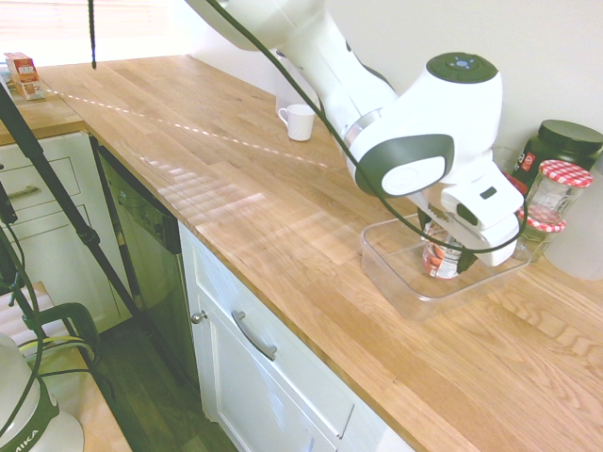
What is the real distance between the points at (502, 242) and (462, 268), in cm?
13.7
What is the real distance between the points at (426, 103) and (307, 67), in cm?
13.6
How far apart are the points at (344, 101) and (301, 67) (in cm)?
6.8
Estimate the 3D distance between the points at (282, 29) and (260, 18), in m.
0.020
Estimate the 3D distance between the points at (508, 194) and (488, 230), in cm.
4.8
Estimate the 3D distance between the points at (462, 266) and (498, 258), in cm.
10.8
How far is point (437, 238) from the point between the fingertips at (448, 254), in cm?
3.5
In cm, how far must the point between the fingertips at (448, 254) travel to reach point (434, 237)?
3.6
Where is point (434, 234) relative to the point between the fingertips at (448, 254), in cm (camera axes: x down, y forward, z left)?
-3.3, 0.7, 2.0
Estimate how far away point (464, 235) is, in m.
0.513
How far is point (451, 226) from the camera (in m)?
0.529
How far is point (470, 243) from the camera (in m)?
0.507
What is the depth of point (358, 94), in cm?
43.9
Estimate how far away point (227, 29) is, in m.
0.273
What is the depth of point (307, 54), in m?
0.398
